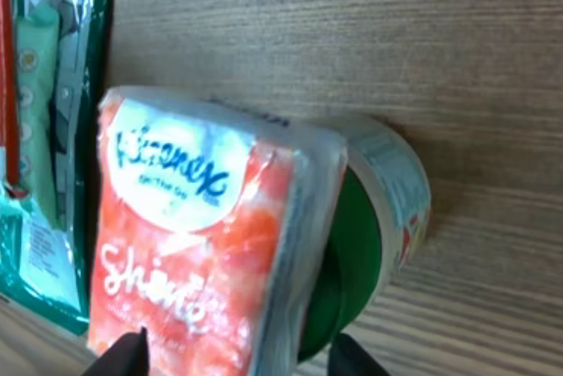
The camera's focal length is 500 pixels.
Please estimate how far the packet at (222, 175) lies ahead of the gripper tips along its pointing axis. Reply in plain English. Along the gripper's pointing direction, the packet at (222, 175) lies ahead of the fingertips by 1.8 centimeters.
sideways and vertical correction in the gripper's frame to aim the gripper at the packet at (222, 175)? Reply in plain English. The alignment correction needed for the packet at (222, 175) in the tool frame is 0.3 centimeters to the left and 3.0 centimeters up.
